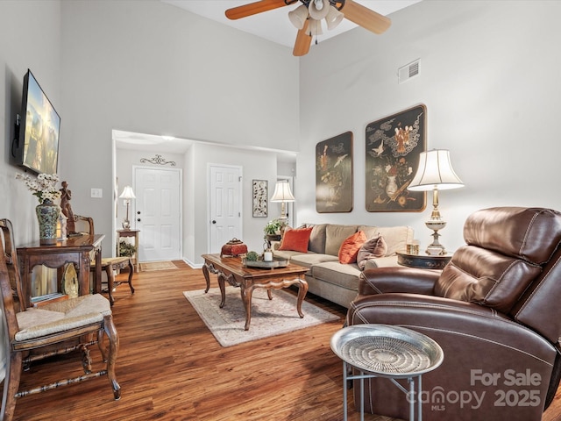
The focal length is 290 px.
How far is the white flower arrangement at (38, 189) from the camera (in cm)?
225.6
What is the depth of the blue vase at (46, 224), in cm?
226.4
